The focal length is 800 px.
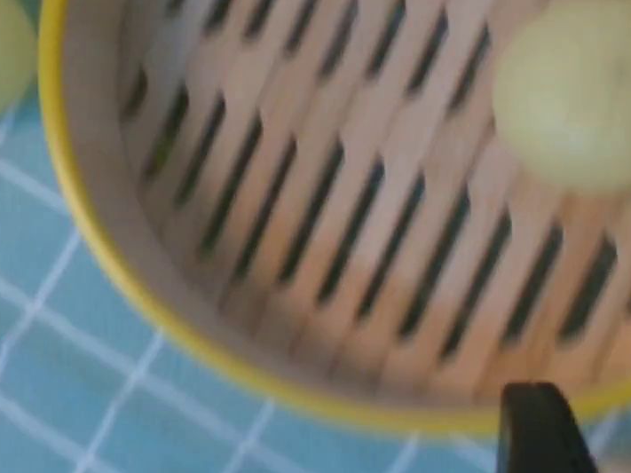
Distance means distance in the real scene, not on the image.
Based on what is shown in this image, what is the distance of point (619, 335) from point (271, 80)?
126 millimetres

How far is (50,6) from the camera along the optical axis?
230mm

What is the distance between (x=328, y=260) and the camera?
0.243m

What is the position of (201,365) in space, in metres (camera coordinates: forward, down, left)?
(0.283, 0.045, 0.040)

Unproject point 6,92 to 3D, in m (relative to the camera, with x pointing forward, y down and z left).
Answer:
(0.288, -0.050, 0.108)

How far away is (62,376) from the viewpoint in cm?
29.7

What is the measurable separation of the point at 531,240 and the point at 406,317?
43 mm

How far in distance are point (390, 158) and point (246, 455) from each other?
116mm

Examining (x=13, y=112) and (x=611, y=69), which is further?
(x=13, y=112)

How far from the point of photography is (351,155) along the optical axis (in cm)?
24.2

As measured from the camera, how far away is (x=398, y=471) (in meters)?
0.265

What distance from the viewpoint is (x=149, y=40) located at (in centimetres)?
25.7

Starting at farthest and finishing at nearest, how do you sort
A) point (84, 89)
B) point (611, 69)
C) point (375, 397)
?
1. point (84, 89)
2. point (375, 397)
3. point (611, 69)

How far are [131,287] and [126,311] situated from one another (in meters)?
0.074

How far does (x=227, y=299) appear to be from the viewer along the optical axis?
25.2 centimetres

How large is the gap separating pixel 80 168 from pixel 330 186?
73 mm

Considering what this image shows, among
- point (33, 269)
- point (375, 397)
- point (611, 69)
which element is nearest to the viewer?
point (611, 69)

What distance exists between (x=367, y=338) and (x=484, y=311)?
3.5 cm

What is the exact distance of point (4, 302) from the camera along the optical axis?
0.997ft

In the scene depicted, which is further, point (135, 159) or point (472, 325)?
point (135, 159)

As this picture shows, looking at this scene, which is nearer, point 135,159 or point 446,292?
point 446,292

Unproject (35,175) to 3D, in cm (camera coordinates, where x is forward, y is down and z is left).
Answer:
(30.2, -2.3, 10.3)

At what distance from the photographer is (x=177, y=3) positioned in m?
0.258
